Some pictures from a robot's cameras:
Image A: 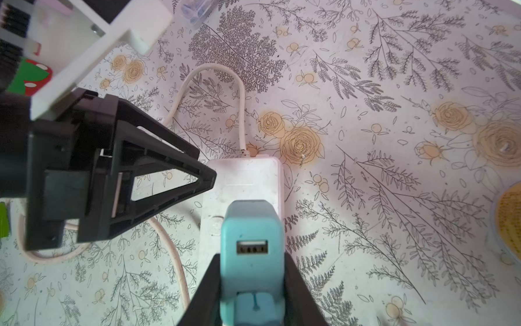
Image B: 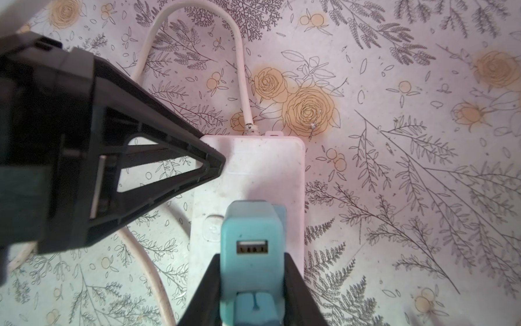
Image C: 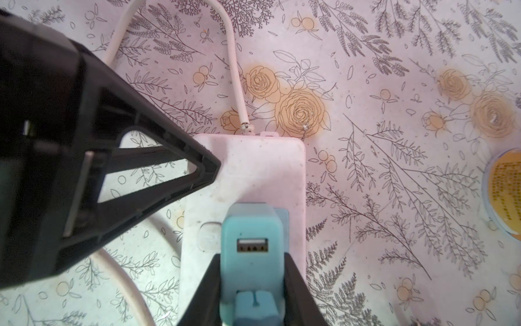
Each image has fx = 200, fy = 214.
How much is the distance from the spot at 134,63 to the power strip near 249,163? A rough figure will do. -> approximately 128 mm
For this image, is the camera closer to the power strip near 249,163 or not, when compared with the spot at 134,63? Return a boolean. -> true
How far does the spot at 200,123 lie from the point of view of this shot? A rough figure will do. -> approximately 156 mm
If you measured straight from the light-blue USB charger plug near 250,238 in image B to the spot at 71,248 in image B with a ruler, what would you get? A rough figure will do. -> approximately 73 mm
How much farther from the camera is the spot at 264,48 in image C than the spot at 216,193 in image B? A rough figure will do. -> 31 mm
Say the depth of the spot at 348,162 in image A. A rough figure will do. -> approximately 201 mm
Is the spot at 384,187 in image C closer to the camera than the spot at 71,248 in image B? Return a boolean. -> false
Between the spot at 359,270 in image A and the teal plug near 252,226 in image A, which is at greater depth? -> the spot at 359,270 in image A
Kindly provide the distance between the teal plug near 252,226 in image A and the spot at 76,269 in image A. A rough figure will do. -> approximately 298 mm
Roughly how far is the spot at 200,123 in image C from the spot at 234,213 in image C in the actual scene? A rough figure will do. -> approximately 97 mm
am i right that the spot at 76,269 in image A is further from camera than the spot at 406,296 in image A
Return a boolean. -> true
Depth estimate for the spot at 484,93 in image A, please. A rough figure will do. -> approximately 189 mm
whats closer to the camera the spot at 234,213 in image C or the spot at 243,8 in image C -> the spot at 234,213 in image C
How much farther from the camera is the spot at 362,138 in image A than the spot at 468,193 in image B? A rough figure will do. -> 54 mm
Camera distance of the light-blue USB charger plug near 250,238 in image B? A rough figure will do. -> approximately 78 mm
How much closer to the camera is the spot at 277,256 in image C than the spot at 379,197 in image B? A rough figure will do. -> 76 mm
